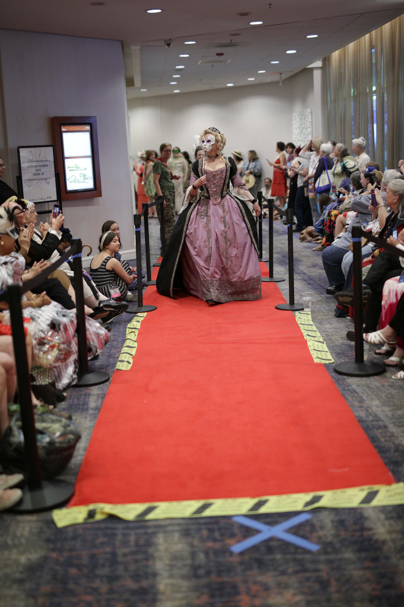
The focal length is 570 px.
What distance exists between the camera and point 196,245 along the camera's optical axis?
5402 millimetres

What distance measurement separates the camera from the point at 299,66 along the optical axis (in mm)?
12250

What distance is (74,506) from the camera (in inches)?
87.6

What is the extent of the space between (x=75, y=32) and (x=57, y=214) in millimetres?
3495

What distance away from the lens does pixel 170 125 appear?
16.6m

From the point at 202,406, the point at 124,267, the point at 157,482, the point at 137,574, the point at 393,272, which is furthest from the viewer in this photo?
the point at 124,267

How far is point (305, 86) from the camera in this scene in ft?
44.3

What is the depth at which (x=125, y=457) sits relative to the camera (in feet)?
8.51

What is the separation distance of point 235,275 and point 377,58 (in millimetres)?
6290

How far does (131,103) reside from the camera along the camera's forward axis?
16.7 m

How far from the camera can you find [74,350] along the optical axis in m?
3.43

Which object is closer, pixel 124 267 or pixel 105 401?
pixel 105 401

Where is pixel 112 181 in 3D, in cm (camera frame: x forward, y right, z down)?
(797, -124, -169)

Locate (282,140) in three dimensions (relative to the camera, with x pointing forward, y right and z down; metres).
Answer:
(15.65, 2.21, -4.46)

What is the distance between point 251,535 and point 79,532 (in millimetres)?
621

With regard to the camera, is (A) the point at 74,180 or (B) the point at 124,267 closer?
(B) the point at 124,267

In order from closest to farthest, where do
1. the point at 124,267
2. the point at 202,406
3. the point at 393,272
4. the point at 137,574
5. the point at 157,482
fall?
the point at 137,574, the point at 157,482, the point at 202,406, the point at 393,272, the point at 124,267

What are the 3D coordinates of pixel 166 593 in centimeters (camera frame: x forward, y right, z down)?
(177, -11, 89)

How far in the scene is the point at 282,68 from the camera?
12414mm

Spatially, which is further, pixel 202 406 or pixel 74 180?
pixel 74 180

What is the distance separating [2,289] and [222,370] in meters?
1.43

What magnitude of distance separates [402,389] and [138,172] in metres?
12.8

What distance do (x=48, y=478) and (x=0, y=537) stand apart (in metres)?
0.36
